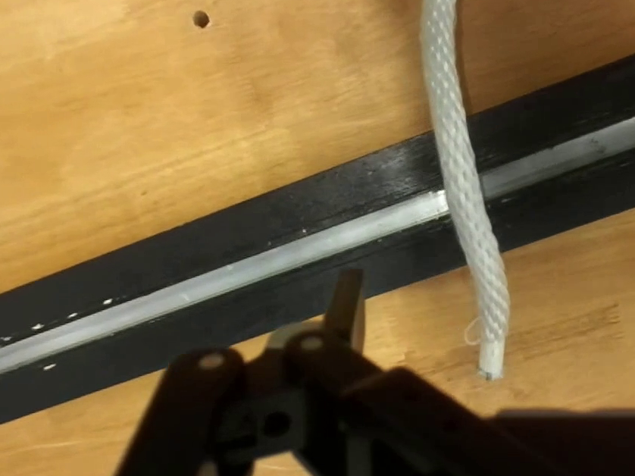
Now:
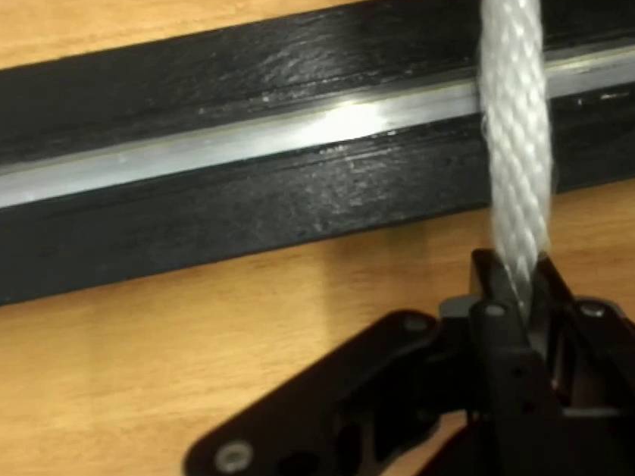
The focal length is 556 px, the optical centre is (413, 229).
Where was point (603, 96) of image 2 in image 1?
[503, 200]
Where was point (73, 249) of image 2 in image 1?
[220, 328]
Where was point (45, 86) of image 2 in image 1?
[179, 242]
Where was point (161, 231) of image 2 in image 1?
[264, 312]
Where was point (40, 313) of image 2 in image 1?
hidden
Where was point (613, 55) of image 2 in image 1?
[508, 170]
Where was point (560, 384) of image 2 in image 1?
on the gripper
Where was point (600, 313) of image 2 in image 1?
on the gripper
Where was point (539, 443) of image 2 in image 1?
on the gripper
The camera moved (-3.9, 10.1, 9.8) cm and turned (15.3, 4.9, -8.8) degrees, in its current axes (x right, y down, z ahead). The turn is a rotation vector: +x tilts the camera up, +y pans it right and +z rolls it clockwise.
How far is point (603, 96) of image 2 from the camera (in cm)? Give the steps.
Match in image 1: (503, 200)
Lens distortion: small
Without the rotation = (503, 200) rotated by (-15.3, -4.9, 8.8) degrees = (448, 360)
Disparity in y = 360 − 96 = 264 px
Pixels from centre = 360 − 229 = 131 px
Depth = (focal length × move down − pixels from centre × move ahead) / disparity = (556 × 10.1 − 131 × 9.8) / 264 = (5615.6 − 1283.8) / 264 = 4331.8 / 264 = 16.4 cm
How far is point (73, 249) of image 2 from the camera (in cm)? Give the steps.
Match in image 1: (220, 328)
Lens distortion: small
Without the rotation = (220, 328) rotated by (-15.3, -4.9, 8.8) degrees = (119, 459)
Disparity in y = 459 − 249 = 210 px
Pixels from centre = 459 − 229 = 230 px
Depth = (focal length × move down − pixels from centre × move ahead) / disparity = (556 × 10.1 − 230 × 9.8) / 210 = (5615.6 − 2254) / 210 = 3361.6 / 210 = 16.0 cm
